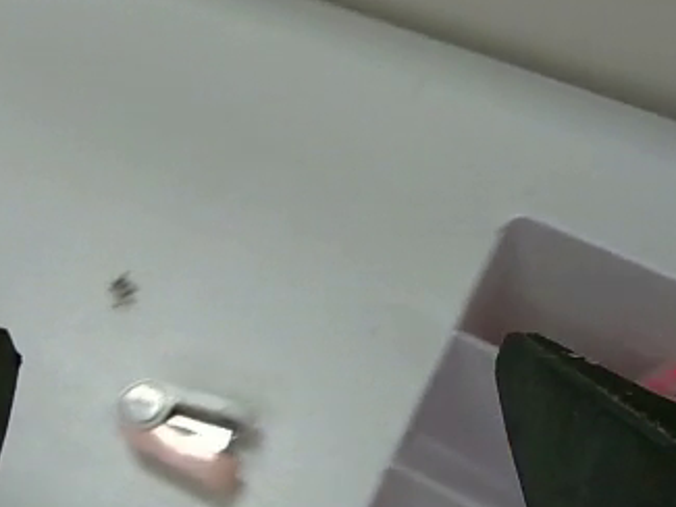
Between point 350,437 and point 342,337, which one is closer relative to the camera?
point 350,437

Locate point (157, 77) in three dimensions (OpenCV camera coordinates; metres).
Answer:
(-0.121, -0.117, 0.534)

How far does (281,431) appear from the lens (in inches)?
16.16

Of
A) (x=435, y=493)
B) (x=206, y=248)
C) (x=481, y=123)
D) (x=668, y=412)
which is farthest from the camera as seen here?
(x=481, y=123)

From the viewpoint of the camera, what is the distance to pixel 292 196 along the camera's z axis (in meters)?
0.486

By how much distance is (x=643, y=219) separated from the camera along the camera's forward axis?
0.481m

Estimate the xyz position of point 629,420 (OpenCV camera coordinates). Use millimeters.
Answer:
(34, 20, 102)

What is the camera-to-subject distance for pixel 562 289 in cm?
34.1

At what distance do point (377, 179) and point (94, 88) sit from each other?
199 mm

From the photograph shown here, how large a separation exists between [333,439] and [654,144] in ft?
0.875

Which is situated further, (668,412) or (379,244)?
(379,244)

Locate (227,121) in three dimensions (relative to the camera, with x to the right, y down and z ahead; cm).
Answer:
(-7.0, -8.4, 51.5)

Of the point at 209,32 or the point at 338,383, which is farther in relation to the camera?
the point at 209,32

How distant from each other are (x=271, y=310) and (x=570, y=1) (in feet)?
0.834

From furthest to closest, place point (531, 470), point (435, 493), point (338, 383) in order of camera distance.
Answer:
point (338, 383) → point (435, 493) → point (531, 470)

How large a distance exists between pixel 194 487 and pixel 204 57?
0.948 feet

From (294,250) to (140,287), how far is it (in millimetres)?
89

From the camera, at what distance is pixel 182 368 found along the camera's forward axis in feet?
1.399

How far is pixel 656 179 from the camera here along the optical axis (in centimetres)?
49.7

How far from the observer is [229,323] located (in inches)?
17.37

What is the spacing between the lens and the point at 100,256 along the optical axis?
1.512 ft

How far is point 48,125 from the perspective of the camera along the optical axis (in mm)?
512

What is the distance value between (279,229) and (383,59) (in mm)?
149
